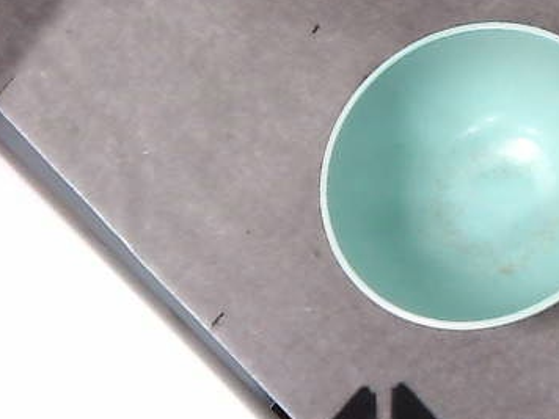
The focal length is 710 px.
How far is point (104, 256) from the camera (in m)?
0.380
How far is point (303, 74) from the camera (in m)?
0.365
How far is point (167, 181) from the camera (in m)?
0.378
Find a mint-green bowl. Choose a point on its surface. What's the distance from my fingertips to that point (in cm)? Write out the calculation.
Where the fingertips would meet: pixel (385, 409), depth ≈ 12.3 cm
Mint-green bowl: pixel (481, 162), depth ≈ 31.6 cm
Forward = object depth - fingertip depth = 31.6 - 12.3 = 19.3 cm
Right of the fingertips ≈ 4.4 cm
Down from the fingertips ≈ -6.4 cm
Straight-line distance = √(forward² + right² + down²) = √(19.3² + 4.4² + (-6.4)²) = 20.8 cm
